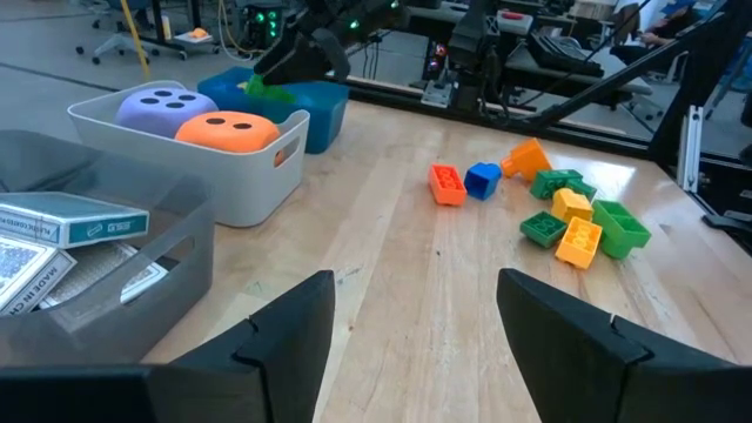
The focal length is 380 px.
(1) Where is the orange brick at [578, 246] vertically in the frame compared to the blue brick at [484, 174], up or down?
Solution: down
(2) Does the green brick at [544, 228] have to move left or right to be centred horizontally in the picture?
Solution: left
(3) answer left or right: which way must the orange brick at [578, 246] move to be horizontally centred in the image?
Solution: left
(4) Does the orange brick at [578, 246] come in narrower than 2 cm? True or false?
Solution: False.
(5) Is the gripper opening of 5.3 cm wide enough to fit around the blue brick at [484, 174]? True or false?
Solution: True.
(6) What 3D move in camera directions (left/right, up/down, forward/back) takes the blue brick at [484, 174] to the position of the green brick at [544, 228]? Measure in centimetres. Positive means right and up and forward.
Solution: 4.7, -6.5, -6.5
